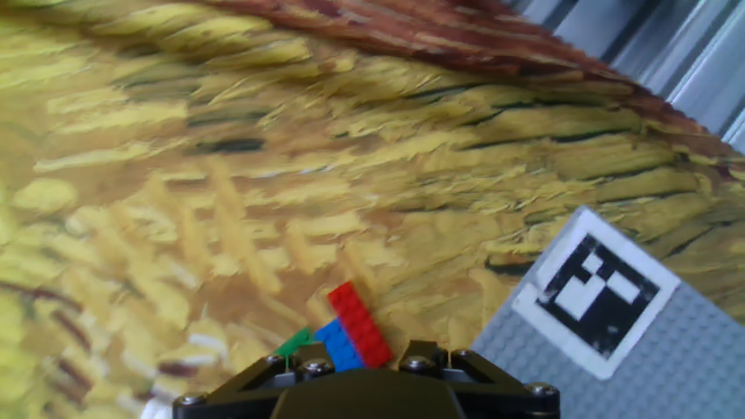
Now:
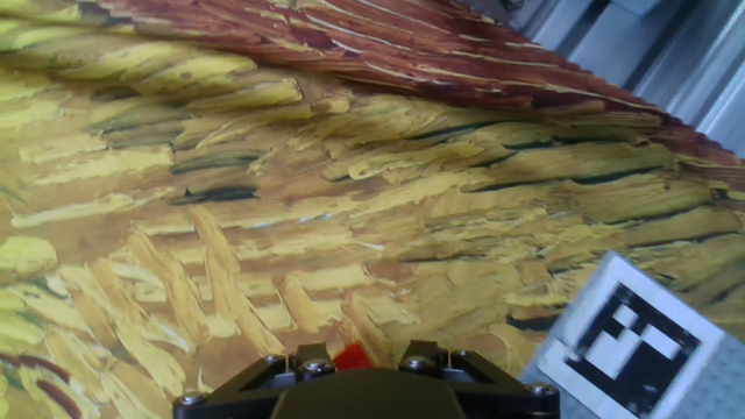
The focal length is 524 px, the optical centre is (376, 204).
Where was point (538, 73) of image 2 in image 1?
[522, 46]
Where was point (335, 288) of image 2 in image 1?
[332, 233]
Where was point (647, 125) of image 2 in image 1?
[620, 93]
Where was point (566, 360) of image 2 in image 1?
[536, 301]
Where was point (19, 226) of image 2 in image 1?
[42, 170]
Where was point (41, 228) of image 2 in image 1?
[63, 172]
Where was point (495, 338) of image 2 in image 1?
[474, 281]
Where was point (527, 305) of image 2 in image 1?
[504, 252]
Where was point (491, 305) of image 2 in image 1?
[472, 252]
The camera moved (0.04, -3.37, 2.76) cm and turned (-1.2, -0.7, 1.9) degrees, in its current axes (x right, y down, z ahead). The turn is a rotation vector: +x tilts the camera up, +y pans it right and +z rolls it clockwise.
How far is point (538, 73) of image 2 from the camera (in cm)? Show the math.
In image 1: (522, 46)
Lens distortion: small
With the camera's turn undone = (522, 46) rotated by (1.2, 0.7, -1.9) degrees = (524, 28)
Shift in y = 28 - 73 = -45 px
Pixels from centre = 28 - 204 = -176 px
Depth = (focal length * move down - pixels from centre * move ahead) / shift = (524 * (-3.37) - (-176) * 2.76) / (-45) = (-1765.88 - (-485.76)) / (-45) = -1280.12 / (-45) = 28.4 cm
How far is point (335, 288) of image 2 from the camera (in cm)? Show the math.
In image 1: (332, 233)
Lens distortion: small
With the camera's turn undone = (332, 233) rotated by (1.2, 0.7, -1.9) degrees = (339, 223)
Shift in y = 223 - 288 = -65 px
Pixels from centre = 223 - 204 = 19 px
Depth = (focal length * move down - pixels from centre * move ahead) / shift = (524 * (-3.37) - 19 * 2.76) / (-65) = (-1765.88 - 52.44) / (-65) = -1818.32 / (-65) = 28.0 cm
